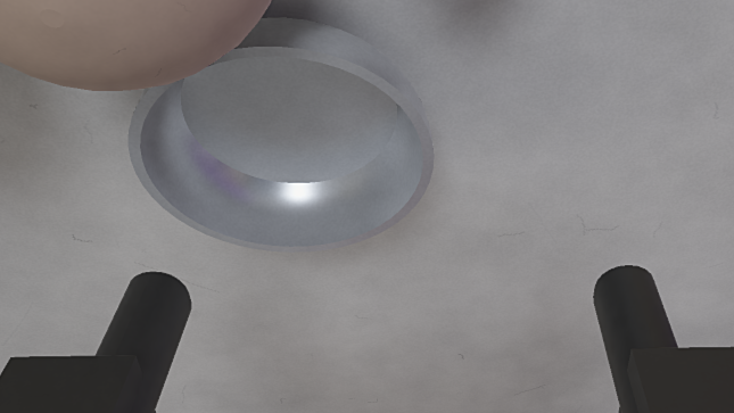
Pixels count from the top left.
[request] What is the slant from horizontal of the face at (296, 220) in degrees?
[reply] 76 deg.
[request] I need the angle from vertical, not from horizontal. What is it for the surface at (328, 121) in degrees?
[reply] 90 deg.
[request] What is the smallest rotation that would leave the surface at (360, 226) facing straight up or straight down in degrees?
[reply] 87 deg.
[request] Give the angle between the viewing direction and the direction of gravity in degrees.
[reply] 51 deg.
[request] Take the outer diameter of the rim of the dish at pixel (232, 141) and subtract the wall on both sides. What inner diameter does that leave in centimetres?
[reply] 6.8cm.
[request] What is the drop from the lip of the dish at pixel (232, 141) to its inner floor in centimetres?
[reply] 1.8cm.
